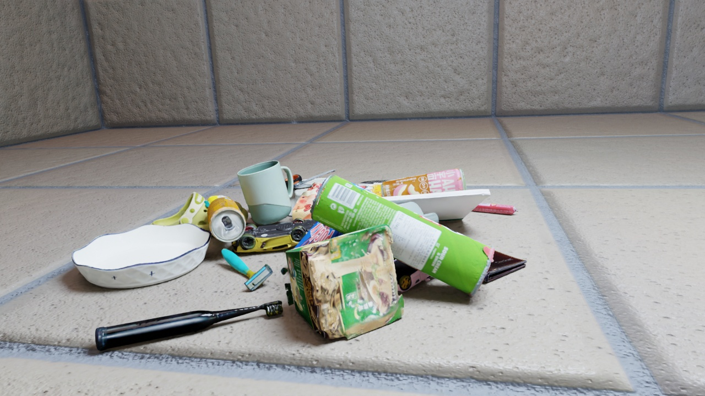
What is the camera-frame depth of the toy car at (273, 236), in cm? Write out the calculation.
Edge pixels: (231, 243), (307, 232)
Actual span across the view ≈ 13.1 cm
Span in the image = √((307 - 231)² + (243 - 232)²) = 77 px
Focal length ≈ 510 px
Depth = focal length · actual span / span in the image = 510 · 13.1 / 77 = 86.8 cm
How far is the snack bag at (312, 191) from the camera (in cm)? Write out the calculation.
Edge pixels: (289, 214), (381, 183)
Actual span across the view ≈ 19.3 cm
Span in the image = √((381 - 289)² + (214 - 183)²) = 97 px
Depth = focal length · actual span / span in the image = 510 · 19.3 / 97 = 101.5 cm
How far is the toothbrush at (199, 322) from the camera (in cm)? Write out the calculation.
Edge pixels: (95, 339), (282, 307)
Actual span across the view ≈ 22.6 cm
Span in the image = √((282 - 95)² + (339 - 307)²) = 190 px
Depth = focal length · actual span / span in the image = 510 · 22.6 / 190 = 60.7 cm
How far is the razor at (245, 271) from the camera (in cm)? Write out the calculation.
Edge pixels: (224, 248), (256, 289)
Actual span across the view ≈ 7.8 cm
Span in the image = √((256 - 224)² + (289 - 248)²) = 52 px
Depth = focal length · actual span / span in the image = 510 · 7.8 / 52 = 76.5 cm
